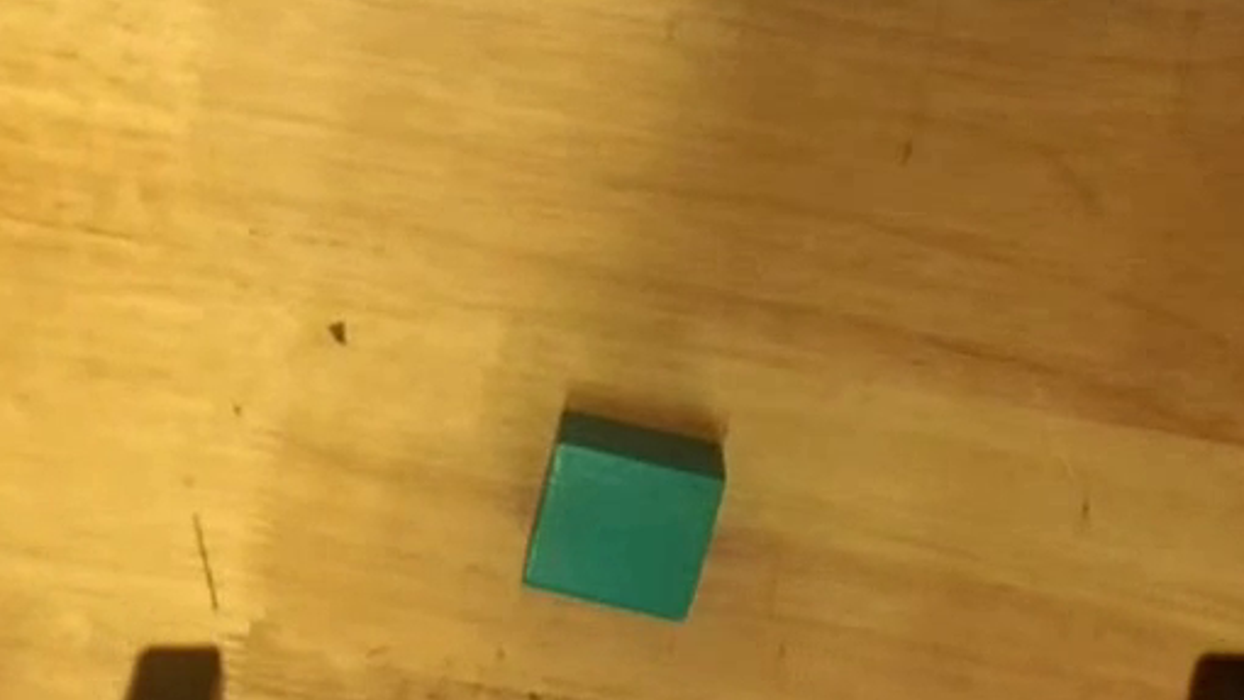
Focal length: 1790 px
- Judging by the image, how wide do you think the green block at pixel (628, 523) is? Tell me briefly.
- It's about 34 millimeters across.
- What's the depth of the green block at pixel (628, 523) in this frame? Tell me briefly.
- Roughly 354 millimeters.
